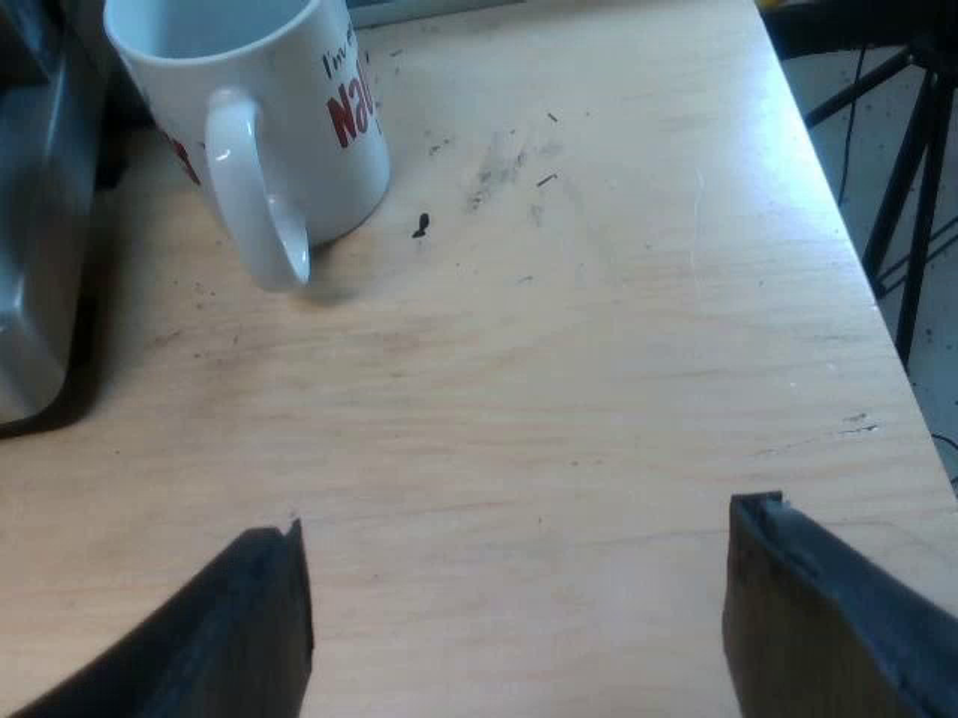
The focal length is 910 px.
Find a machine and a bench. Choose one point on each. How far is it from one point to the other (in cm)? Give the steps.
Machine: pixel (36, 226), depth ≈ 33.2 cm
Bench: pixel (599, 343), depth ≈ 33.4 cm
Offset across the image ≈ 20.8 cm
Depth offset = 33.4 - 33.2 = 0.2 cm
Straight-line distance = √(offset across the image² + depth offset²) = √(20.8² + 0.2²) = 20.8 cm
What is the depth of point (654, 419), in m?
0.314
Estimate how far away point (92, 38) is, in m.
0.390
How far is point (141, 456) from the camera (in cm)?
33.2
